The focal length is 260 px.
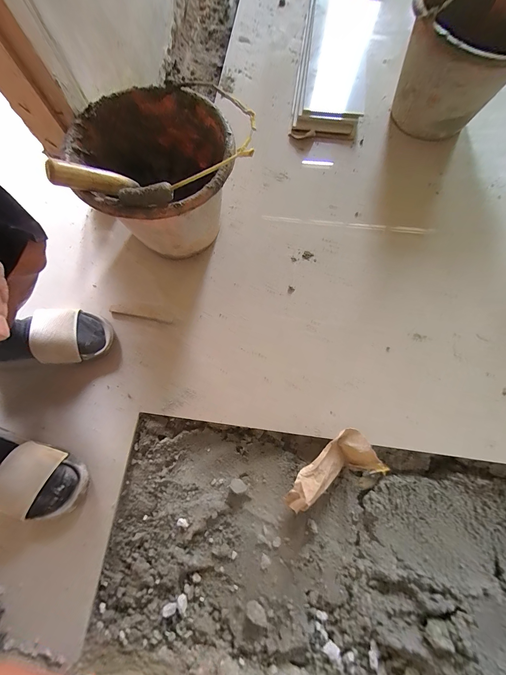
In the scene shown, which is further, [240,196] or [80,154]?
[240,196]

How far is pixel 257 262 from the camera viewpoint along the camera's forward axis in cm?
57.8

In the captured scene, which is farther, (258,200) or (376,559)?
(258,200)

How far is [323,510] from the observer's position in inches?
18.23

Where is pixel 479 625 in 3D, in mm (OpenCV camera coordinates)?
(355, 452, 407)

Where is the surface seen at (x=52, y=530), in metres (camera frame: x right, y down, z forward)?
(-0.347, 0.334, 0.449)

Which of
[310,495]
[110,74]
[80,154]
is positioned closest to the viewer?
[310,495]

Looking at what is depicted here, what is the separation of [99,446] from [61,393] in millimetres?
135

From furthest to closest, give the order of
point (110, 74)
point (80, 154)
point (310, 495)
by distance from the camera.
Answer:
point (110, 74) > point (80, 154) > point (310, 495)

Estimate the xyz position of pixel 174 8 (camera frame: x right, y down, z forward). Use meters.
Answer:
(-0.229, -0.963, 0.759)

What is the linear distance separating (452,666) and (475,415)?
37.6cm

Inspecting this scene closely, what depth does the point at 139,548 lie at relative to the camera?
44.9cm

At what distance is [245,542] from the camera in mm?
449

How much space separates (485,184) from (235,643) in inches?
40.83

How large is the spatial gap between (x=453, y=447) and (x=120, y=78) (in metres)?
0.975

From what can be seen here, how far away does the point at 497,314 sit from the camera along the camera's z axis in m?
0.531

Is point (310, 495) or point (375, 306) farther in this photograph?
point (375, 306)

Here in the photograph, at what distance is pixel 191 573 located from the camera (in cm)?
44.7

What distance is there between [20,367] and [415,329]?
2.625 feet

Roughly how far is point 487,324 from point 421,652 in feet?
1.849

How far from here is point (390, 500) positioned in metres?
0.461

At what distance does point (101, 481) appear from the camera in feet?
1.516

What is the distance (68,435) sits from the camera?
48.4 centimetres
